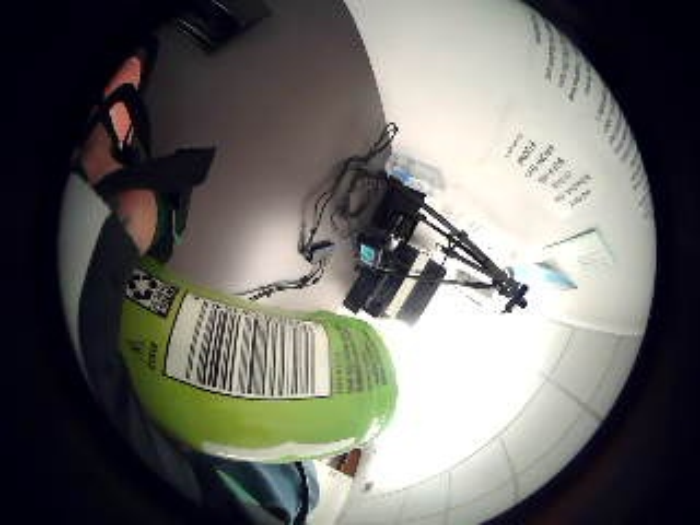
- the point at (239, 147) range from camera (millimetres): 161
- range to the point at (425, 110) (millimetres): 308
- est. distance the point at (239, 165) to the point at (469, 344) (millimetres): 1642
